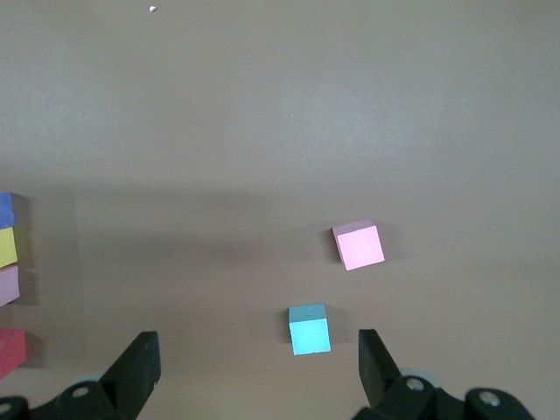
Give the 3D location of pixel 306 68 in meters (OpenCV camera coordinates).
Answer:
(0.039, -0.227, 0.537)

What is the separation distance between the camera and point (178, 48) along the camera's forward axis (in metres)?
0.535

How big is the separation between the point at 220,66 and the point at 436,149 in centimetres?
37.5

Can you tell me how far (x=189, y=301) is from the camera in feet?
1.985

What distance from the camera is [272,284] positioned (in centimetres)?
59.8

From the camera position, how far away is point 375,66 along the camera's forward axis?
0.535 m

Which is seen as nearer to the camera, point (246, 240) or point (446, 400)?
point (446, 400)

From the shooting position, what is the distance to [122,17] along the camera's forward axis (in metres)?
0.528

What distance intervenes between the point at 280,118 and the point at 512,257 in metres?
0.465

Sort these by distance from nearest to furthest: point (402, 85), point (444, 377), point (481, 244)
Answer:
point (402, 85)
point (481, 244)
point (444, 377)

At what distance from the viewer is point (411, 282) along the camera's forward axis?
593 millimetres

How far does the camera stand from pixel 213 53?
53.6cm

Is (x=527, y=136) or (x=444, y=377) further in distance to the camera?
(x=444, y=377)

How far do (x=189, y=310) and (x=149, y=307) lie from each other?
0.073 m

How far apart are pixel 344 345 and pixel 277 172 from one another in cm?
33.5

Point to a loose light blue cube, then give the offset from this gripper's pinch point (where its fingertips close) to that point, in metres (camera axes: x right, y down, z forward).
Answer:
[310,330], offset (0.057, 0.136, 0.392)

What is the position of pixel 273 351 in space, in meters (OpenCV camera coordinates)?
(-0.016, 0.257, 0.620)

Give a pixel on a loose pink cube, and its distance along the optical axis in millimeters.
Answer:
(360, 244), 526 millimeters

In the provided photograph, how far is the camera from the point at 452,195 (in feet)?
1.859
